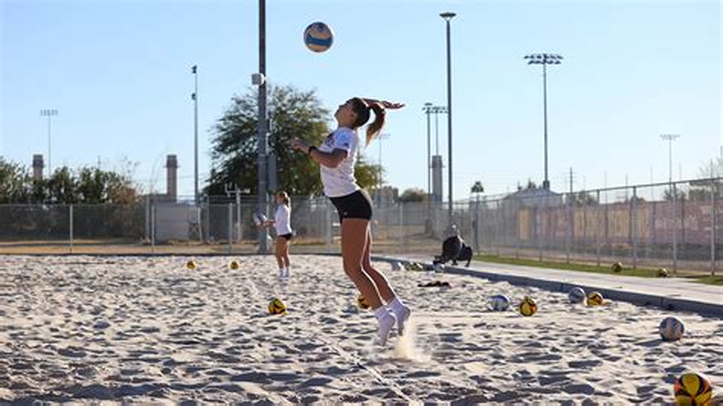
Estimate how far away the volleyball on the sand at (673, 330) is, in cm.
889.1
